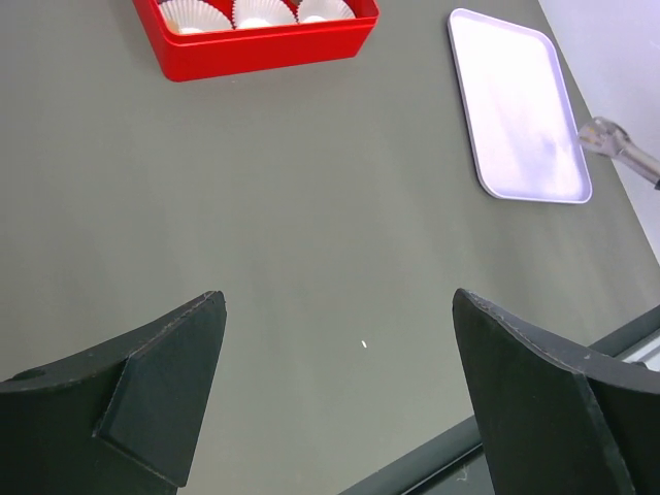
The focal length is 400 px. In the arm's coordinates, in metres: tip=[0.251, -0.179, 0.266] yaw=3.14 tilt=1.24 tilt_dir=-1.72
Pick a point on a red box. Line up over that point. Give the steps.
Red box: pixel (187, 57)
Where the gripper would land: (233, 351)
Gap right in the picture ≈ -0.074 m
Gap up in the picture ≈ 0.268 m
Picture right, in the arm's axes = (cos(yaw), sin(yaw)) = (cos(3.14), sin(3.14)) = (-1.000, 0.002)
Picture up, in the arm's axes = (-sin(yaw), cos(yaw)) = (-0.002, -1.000)
Move = gap right * picture right + gap up * picture up = -0.074 * (-1.000, 0.002) + 0.268 * (-0.002, -1.000) = (0.073, -0.268) m
Goal = tip + move = (0.251, -0.179) + (0.073, -0.268) = (0.324, -0.447) m
Length of the move = sqrt(0.073^2 + (-0.268)^2) = 0.278 m
Lined up to begin with (within 0.02 m)? 0.278 >= 0.02, so no
